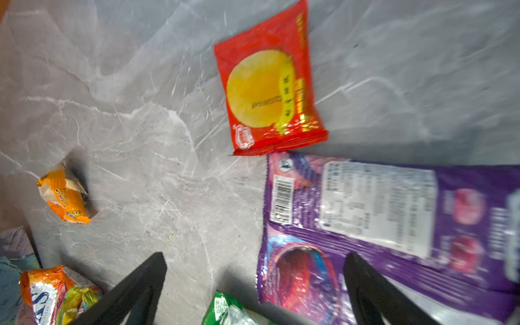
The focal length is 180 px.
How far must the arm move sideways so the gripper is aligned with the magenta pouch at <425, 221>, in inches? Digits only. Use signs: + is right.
3.8
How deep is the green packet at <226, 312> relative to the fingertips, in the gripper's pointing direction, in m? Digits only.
0.030
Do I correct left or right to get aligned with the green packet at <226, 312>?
left
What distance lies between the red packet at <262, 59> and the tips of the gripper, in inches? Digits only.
5.5
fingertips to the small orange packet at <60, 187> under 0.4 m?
yep
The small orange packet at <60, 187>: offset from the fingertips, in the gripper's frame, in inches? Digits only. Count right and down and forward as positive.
(-9.9, 1.9, 5.1)
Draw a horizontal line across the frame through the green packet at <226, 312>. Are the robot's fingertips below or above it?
above
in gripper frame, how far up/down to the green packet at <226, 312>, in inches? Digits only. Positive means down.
4.3
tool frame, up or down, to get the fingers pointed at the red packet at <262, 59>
up
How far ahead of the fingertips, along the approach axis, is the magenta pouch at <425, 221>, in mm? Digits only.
17
